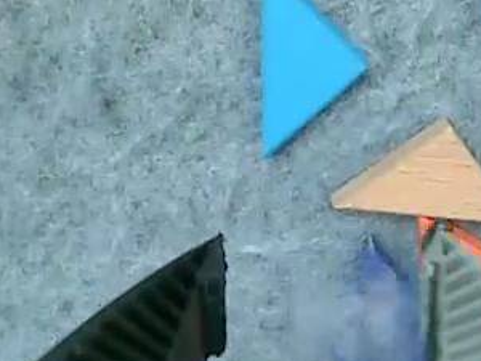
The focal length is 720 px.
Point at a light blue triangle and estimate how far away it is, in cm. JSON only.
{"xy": [305, 61], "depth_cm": 16.5}
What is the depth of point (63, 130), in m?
0.183
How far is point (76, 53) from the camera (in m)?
0.174
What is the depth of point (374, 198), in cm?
17.9
